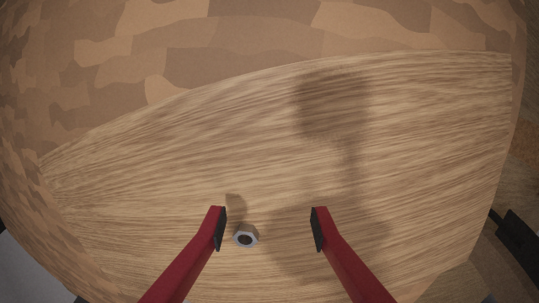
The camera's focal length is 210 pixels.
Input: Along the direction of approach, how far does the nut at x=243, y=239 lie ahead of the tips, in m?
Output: Estimated 0.021 meters.
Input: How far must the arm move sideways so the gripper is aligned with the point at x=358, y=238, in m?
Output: Estimate: 0.082 meters right.
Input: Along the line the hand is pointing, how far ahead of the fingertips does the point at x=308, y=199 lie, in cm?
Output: 2.2 centimeters more.
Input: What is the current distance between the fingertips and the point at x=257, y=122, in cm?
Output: Looks like 6.1 centimeters.
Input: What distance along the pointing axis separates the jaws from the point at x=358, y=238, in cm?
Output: Looks like 1.9 centimeters.
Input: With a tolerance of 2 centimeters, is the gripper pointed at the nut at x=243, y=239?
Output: no
